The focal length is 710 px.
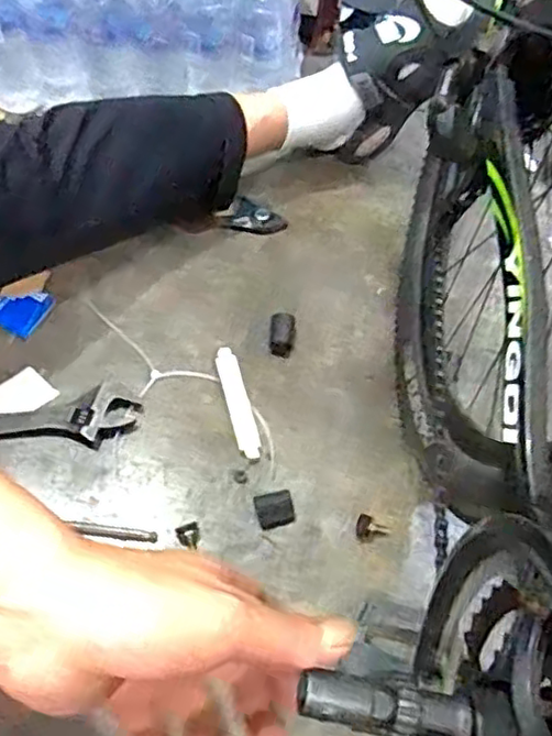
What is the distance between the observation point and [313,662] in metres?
0.30

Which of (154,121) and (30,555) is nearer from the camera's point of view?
(30,555)

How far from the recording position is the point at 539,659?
0.31 m

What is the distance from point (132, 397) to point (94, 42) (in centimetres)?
43.4

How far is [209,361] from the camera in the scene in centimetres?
74.0

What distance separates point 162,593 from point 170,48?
71.2 centimetres

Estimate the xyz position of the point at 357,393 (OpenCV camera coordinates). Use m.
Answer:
(0.084, 0.025, 0.729)

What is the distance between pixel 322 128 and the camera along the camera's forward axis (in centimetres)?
79.8

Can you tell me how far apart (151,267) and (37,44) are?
0.31 m

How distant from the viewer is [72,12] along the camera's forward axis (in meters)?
0.79

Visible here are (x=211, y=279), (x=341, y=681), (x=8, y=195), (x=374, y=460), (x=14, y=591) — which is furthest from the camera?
(x=211, y=279)

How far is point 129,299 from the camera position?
771 millimetres

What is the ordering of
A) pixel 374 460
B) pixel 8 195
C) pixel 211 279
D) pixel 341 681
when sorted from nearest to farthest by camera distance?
pixel 341 681
pixel 8 195
pixel 374 460
pixel 211 279

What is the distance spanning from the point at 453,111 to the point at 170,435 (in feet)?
1.27

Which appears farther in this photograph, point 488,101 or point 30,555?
point 488,101

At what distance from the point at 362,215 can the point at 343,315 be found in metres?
0.17

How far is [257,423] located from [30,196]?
11.70 inches

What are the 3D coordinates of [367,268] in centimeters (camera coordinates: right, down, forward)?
(10.7, -11.6, 81.6)

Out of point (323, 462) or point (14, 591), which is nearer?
point (14, 591)

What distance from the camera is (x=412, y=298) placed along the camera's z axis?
2.378 ft

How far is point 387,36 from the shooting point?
0.77m

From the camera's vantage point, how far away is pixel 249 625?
28.9cm

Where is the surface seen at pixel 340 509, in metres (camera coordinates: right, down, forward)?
(0.060, 0.131, 0.666)
